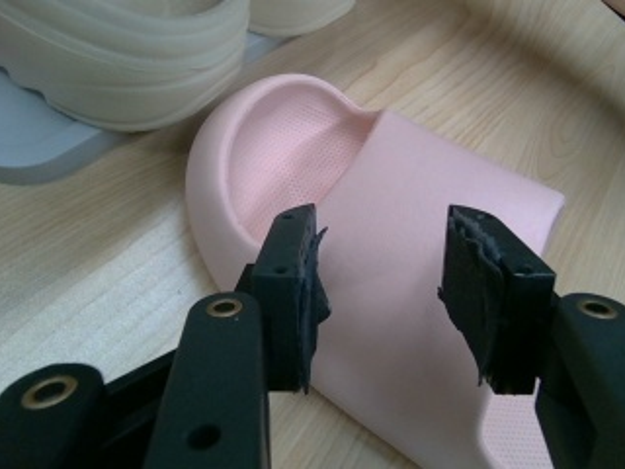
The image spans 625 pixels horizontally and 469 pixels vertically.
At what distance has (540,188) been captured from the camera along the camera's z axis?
0.142 m

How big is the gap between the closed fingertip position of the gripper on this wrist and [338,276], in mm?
29

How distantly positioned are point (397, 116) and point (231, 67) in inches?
2.77

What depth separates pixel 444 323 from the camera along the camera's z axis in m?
0.130

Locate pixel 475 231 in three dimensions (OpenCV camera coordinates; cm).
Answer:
(3.7, -0.1, 9.3)

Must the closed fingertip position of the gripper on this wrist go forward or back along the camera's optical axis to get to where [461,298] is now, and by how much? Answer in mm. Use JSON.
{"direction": "back", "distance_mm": 18}

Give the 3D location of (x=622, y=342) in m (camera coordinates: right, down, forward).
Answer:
(0.048, 0.017, 0.062)

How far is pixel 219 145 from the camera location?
15.9 cm

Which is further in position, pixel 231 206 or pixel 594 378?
pixel 231 206

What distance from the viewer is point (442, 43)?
0.298 metres

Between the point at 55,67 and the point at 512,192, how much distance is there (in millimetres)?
163

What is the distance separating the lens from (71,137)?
171mm

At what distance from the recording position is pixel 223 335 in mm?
66

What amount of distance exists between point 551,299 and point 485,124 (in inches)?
9.02

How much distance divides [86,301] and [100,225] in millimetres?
31

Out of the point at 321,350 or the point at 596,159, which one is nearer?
the point at 321,350

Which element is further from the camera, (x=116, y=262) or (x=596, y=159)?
(x=596, y=159)

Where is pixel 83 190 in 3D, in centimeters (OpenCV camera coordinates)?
(-9.1, -1.8, 17.5)

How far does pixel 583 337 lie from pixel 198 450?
58mm

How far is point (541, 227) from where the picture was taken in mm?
124

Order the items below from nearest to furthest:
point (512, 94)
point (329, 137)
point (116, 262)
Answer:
point (116, 262) < point (329, 137) < point (512, 94)

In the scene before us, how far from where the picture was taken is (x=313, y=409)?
0.165m

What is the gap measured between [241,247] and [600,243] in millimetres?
240

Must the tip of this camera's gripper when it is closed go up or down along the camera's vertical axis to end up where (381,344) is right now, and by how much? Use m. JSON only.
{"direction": "down", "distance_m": 0.028}

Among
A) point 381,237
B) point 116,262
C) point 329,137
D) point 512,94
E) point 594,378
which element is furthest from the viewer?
point 512,94

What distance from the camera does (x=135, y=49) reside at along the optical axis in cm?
14.4

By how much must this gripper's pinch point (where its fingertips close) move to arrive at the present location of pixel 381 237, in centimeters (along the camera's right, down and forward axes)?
(0.6, -0.7, 2.7)
